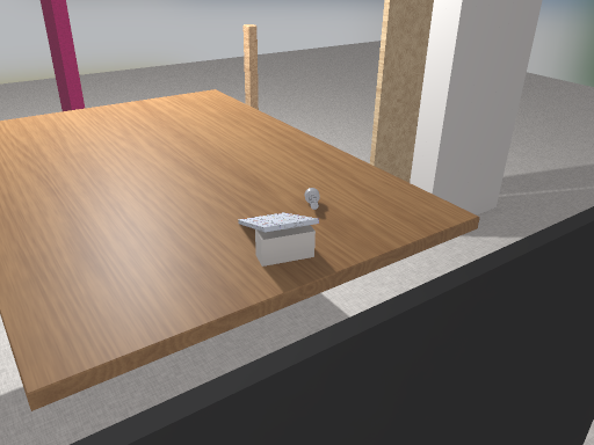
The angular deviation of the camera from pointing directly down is 61 degrees.
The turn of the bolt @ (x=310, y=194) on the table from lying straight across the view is 86 degrees.
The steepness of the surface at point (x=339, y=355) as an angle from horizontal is 90 degrees.
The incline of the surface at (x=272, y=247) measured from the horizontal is 90 degrees.
